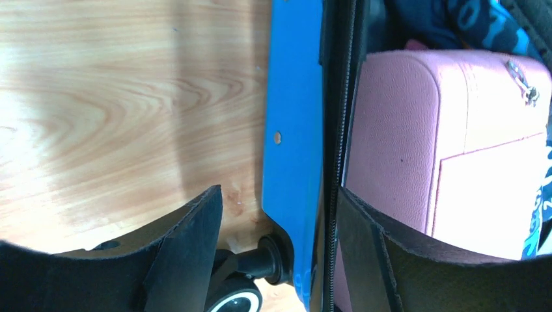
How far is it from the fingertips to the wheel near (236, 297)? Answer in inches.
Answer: 4.4 in
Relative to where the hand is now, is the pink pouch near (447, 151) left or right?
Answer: right
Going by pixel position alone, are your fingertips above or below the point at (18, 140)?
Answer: below
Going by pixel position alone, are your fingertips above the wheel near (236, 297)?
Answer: yes
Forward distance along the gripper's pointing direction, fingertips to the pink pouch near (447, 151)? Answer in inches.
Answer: 0.5 in
